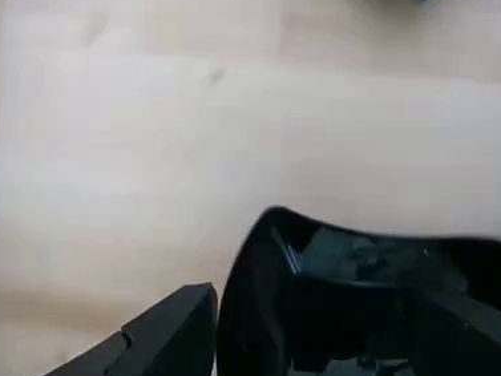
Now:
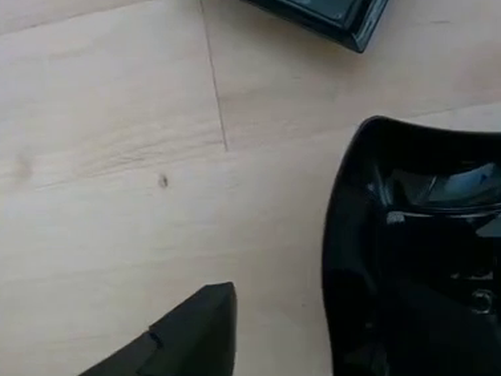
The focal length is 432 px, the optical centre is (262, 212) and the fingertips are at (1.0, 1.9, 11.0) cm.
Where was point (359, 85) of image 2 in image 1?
[410, 38]
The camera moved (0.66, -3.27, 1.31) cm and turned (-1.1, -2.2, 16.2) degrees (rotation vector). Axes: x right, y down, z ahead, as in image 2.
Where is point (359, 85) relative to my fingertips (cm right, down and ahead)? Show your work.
In image 1: (410, 38)
Lens distortion: small
Without the rotation = (410, 38) rotated by (1.1, 2.2, -16.2) degrees = (373, -11)
Parallax in y = -11 - 85 = -96 px
Pixels from centre = -11 - 212 = -223 px
Depth = (focal length * move down - pixels from centre * move ahead) / parallax = (432 * (-3.27) - (-223) * 1.31) / (-96) = (-1412.64 - (-292.13)) / (-96) = -1120.51 / (-96) = 11.7 cm
Right of the camera = (x - centre x) * depth / focal length = (359 - 262) * 11.7 / 432 = 2.6 cm
Down from the camera = (y - centre y) * depth / focal length = (85 - 212) * 11.7 / 432 = -3.4 cm
From the fingertips = (right, down, depth) - fingertips = (2.6, -3.4, 11.7) - (1.0, 1.9, 11.0) = (1.6, -5.3, 0.7) cm
Between the fingers? no
